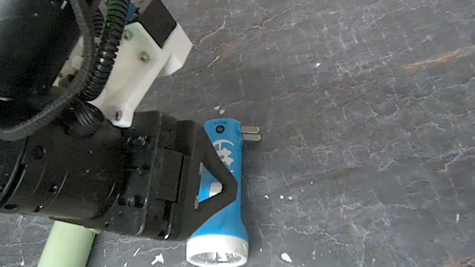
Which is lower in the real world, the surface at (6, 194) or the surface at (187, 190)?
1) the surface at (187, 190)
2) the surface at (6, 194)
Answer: 1
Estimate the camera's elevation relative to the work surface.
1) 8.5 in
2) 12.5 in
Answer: 2
